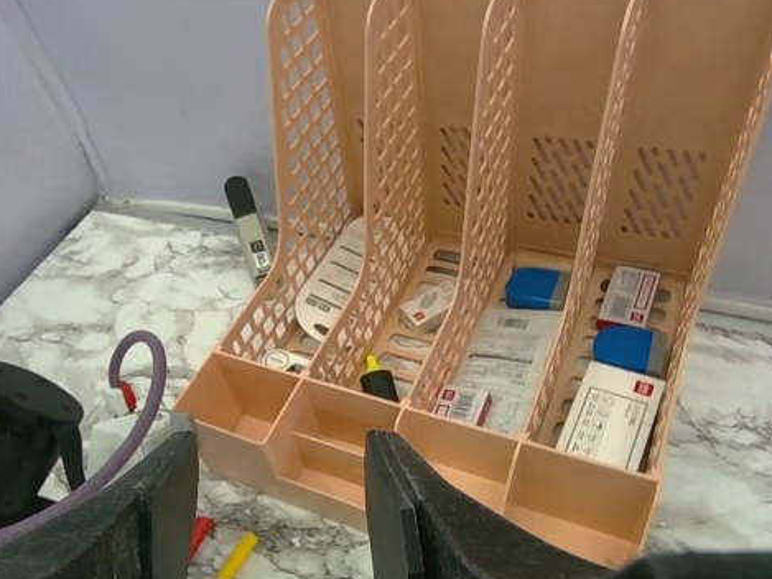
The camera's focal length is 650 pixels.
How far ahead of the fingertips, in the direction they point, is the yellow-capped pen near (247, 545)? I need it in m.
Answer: 0.126 meters or so.
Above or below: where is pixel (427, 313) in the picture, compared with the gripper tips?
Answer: In the picture, pixel (427, 313) is above the gripper tips.
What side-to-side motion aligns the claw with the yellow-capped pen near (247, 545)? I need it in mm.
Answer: That's 39 millimeters to the left.
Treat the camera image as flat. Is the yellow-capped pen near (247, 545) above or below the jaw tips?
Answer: The yellow-capped pen near (247, 545) appears below the jaw tips in the camera image.
